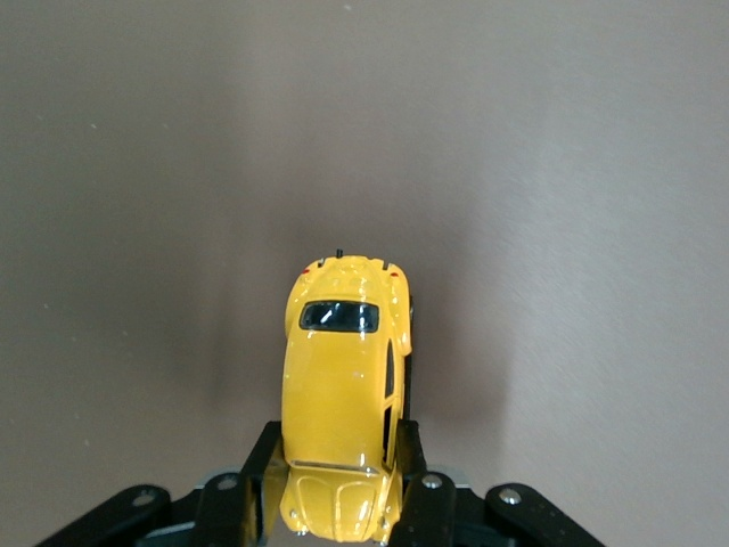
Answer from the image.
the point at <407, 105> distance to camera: 175mm
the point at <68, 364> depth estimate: 206mm
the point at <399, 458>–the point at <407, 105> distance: 130mm
